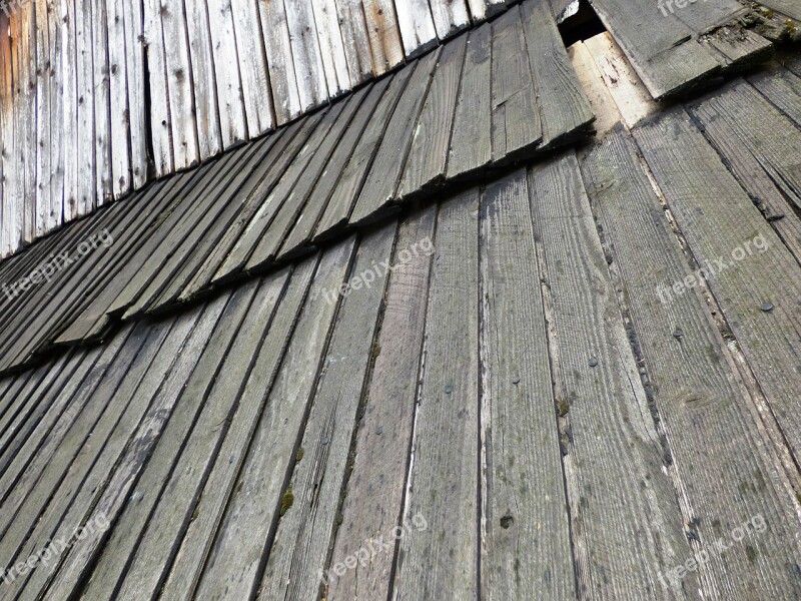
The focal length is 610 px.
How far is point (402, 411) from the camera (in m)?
1.047
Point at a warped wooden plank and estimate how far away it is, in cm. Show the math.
Location: (331, 176)
Opposite edges: (287, 256), (385, 78)
Apparent size = sqrt((385 - 287)**2 + (256 - 78)**2) = 203 px
Physical size ~ 54.8 cm
Depth = focal length * physical size / apparent size = 610 * 54.8 / 203 = 164.7 cm
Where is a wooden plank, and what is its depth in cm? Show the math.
Location: (305, 182)
Opposite edges: (251, 270), (363, 88)
Apparent size = sqrt((363 - 251)**2 + (270 - 88)**2) = 214 px
Physical size ~ 59.3 cm
Depth = focal length * physical size / apparent size = 610 * 59.3 / 214 = 169.0 cm
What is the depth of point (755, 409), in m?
0.822
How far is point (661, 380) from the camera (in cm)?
89.7
